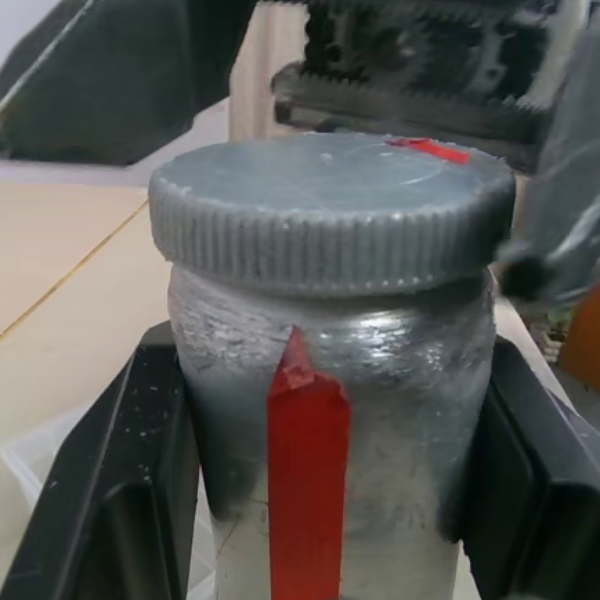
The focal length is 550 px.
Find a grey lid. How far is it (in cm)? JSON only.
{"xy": [325, 214], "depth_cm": 5.4}
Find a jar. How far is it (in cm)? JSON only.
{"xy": [353, 239], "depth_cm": 5.4}
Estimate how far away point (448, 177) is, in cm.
6.4
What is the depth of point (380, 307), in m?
0.058
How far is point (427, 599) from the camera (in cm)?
8.0
